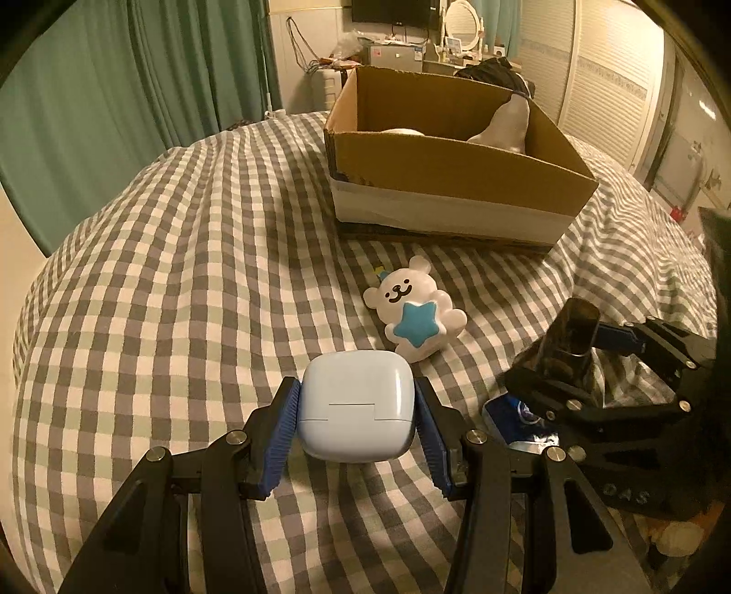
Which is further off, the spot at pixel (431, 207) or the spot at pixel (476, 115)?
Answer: spot at pixel (476, 115)
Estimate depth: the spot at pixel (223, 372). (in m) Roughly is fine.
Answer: 0.12
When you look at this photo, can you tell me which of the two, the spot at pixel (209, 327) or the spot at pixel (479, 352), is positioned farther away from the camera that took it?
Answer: spot at pixel (479, 352)
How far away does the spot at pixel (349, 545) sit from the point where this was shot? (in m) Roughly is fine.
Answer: 0.10
